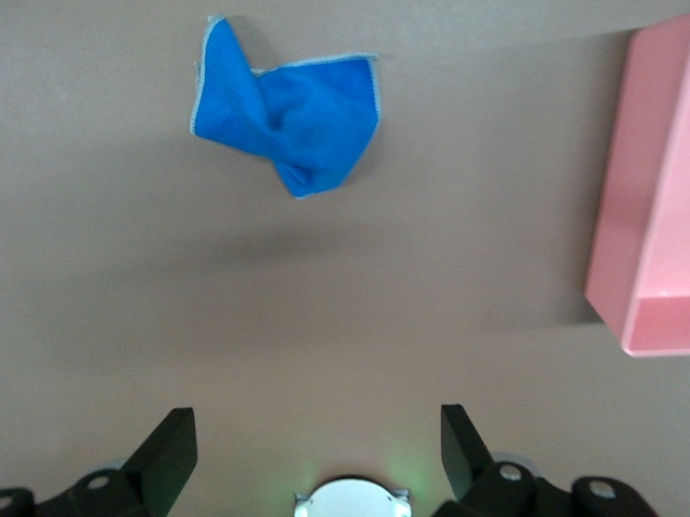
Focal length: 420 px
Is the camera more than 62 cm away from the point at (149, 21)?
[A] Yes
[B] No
B
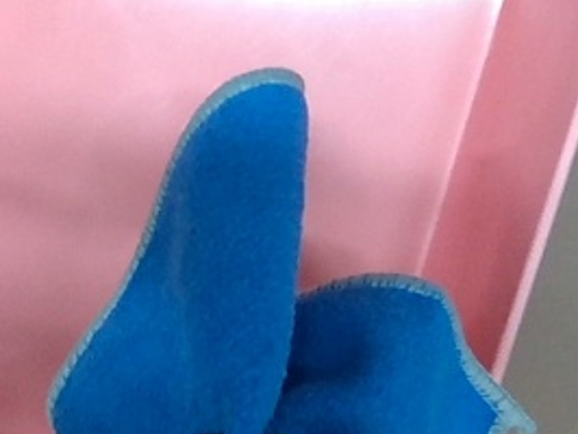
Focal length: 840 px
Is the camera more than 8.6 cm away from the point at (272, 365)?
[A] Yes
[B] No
A
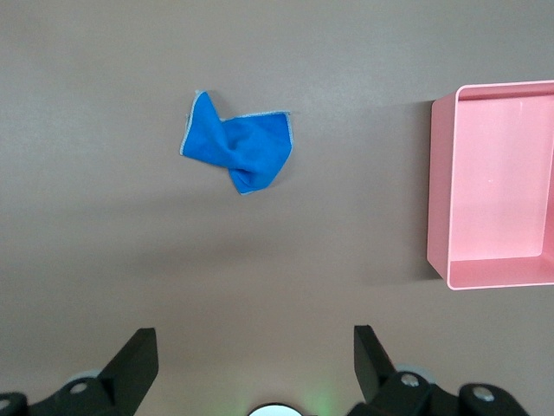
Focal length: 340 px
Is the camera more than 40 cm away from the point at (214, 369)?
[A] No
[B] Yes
B
